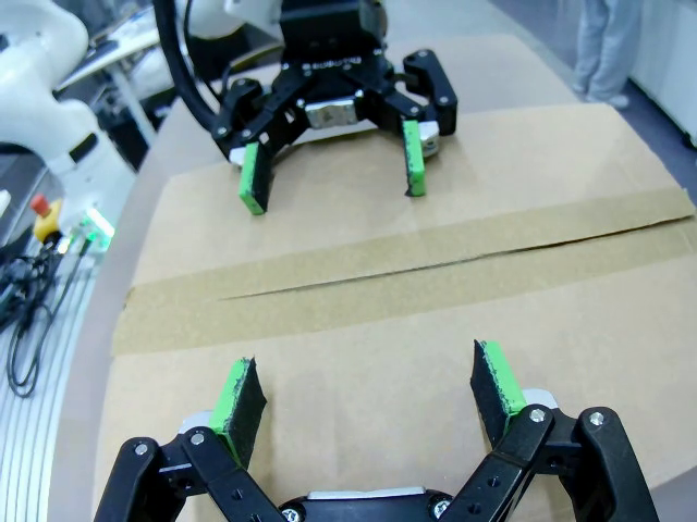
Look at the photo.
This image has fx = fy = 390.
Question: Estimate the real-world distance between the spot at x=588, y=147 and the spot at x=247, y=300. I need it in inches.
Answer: 8.7 in

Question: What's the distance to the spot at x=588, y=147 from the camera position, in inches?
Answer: 8.2 in

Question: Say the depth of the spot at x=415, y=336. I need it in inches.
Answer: 6.1 in

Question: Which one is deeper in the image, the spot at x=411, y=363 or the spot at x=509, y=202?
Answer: the spot at x=509, y=202

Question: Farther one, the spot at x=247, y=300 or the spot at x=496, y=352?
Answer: the spot at x=247, y=300

